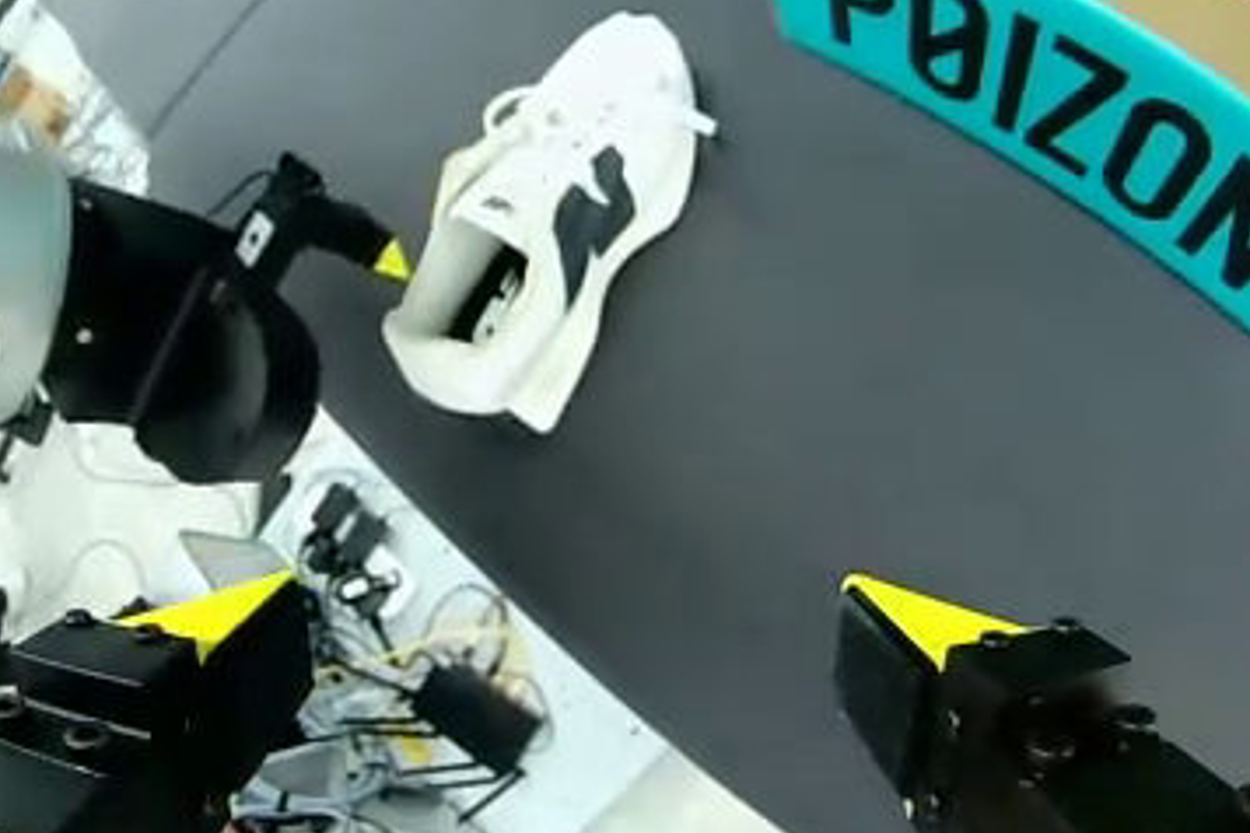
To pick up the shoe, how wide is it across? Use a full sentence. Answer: The shoe is roughly 12.4 cm across.
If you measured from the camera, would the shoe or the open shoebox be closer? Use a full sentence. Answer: Depth-wise, of the shoe and the open shoebox, the nearer is the open shoebox.
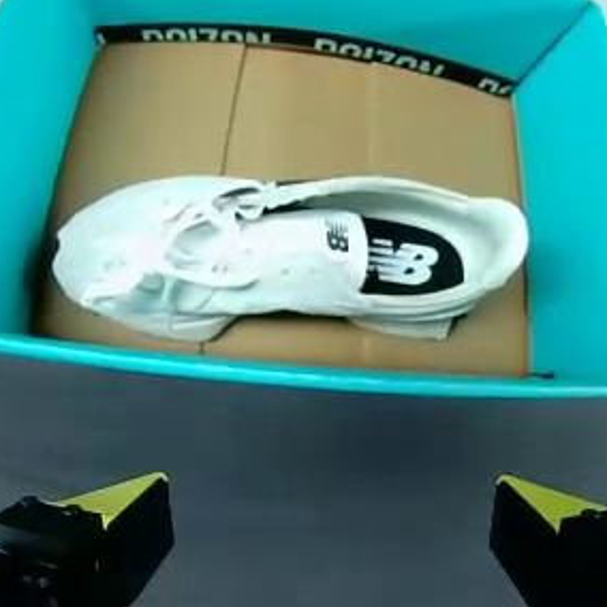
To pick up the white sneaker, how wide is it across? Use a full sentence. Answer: The white sneaker is roughly 7.2 cm across.
